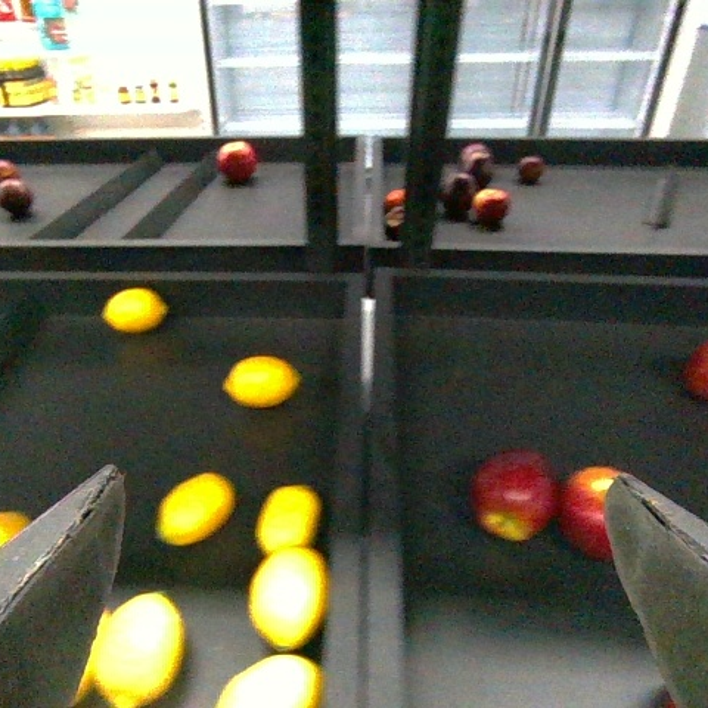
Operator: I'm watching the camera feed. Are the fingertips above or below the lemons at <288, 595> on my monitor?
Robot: Above
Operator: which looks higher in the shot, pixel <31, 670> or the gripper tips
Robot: The gripper tips
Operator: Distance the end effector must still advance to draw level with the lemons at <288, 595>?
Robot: Around 23.4 cm
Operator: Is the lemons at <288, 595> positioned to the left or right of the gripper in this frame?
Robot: Left
